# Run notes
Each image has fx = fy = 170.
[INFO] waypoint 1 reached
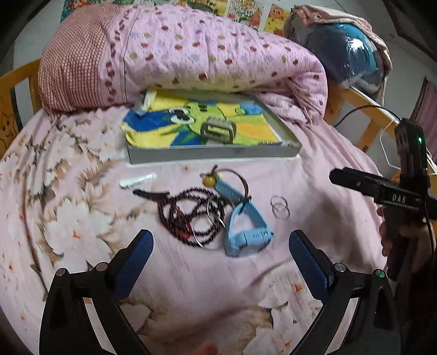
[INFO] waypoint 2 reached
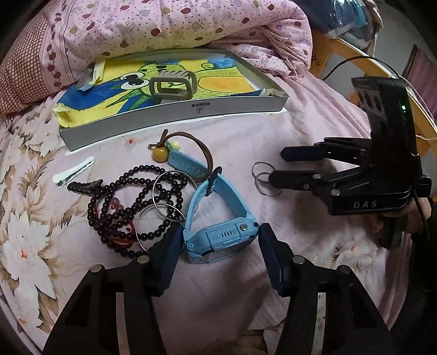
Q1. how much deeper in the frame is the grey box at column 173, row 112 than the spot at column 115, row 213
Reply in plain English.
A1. Approximately 0.065 m.

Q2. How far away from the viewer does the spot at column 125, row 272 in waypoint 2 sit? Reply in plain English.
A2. 0.061 m.

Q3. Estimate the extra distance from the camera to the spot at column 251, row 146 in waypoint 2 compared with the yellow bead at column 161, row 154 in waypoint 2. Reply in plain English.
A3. 0.038 m, approximately.

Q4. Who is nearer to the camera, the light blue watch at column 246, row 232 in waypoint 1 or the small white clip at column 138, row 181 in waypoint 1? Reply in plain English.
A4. It looks like the light blue watch is nearer.

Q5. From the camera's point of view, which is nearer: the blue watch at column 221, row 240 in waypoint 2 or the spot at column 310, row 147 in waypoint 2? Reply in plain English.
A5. Closer: the blue watch at column 221, row 240 in waypoint 2

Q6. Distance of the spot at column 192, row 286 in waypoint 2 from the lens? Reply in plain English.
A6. The depth is 0.103 m.

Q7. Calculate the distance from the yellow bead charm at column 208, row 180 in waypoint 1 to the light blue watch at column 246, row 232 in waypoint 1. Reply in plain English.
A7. Approximately 0.101 m.

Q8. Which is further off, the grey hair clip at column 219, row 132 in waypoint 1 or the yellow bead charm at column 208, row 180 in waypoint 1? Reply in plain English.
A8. Probably the grey hair clip.

